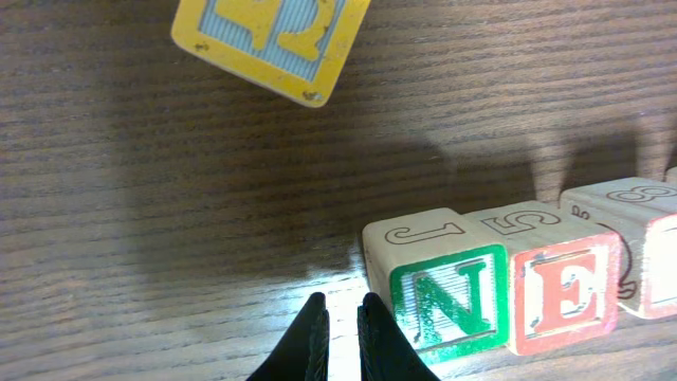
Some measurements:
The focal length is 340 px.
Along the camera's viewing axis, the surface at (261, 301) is 10.7 centimeters out.
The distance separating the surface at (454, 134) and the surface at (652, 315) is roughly 7.3 centimeters.
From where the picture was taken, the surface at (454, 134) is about 10.4 centimeters away.
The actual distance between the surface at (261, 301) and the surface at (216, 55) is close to 7.4 centimeters.
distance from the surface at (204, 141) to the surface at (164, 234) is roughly 2.9 centimeters
